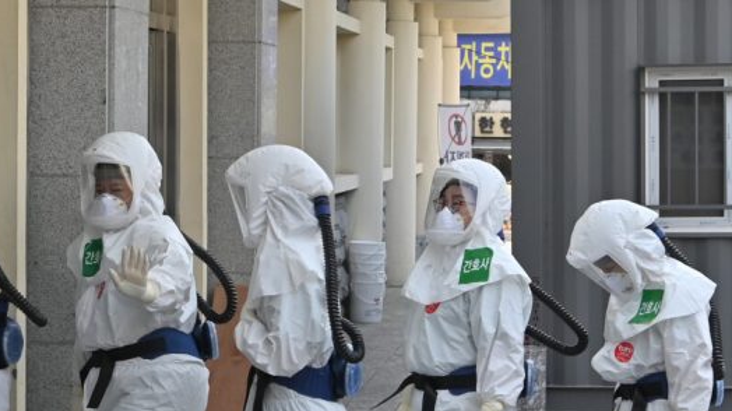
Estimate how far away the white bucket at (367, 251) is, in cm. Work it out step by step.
Edges: (348, 251), (386, 251)
Physical size: about 40.3 cm
Size in pixels = 386 - 348 = 38 px
Focal length: about 1840 px
Distance from the camera = focal length * physical size / size in pixels = 1840 * 40.3 / 38 = 1951.4 cm
